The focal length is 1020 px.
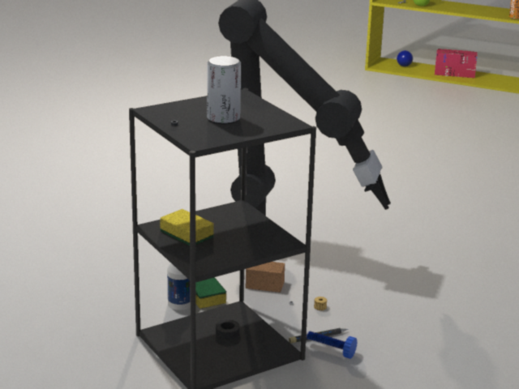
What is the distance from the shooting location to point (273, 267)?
8.262ft

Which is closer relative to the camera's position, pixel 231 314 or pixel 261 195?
pixel 231 314

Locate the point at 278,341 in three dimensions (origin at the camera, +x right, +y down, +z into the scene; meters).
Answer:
(0.043, 0.330, 2.293)

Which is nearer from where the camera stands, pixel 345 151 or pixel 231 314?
pixel 231 314

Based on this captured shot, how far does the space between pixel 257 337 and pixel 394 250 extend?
587 millimetres

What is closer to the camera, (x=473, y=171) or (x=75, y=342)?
(x=75, y=342)

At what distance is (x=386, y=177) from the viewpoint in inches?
125.29

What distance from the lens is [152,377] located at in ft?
7.152

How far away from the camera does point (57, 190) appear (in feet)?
9.967

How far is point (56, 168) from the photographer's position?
318.6 cm

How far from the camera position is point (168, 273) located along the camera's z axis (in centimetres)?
240.8

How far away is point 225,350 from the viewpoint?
225.6 centimetres

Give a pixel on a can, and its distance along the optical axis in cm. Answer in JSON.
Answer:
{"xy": [224, 90], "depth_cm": 199.8}

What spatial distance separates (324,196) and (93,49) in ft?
5.577

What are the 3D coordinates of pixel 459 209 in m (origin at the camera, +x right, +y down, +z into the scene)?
(0.581, 0.044, 2.979)

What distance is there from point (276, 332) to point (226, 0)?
3.136m

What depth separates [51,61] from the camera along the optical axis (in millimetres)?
4186

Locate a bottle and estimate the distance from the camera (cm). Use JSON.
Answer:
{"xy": [178, 289], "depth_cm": 240.9}

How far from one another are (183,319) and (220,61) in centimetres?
66.8
